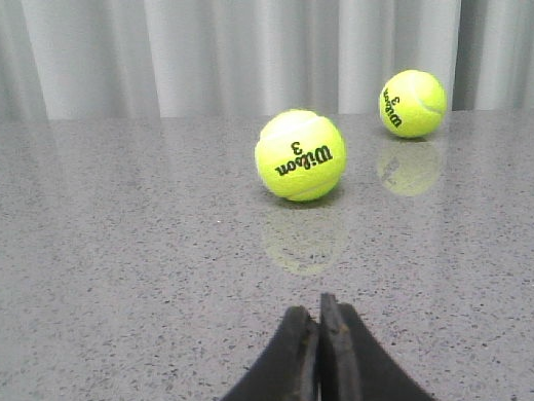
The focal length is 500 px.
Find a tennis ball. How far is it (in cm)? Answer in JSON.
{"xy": [301, 146], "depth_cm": 34.3}
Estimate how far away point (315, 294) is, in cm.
26.8
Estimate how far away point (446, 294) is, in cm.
26.5
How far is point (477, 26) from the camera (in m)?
0.61
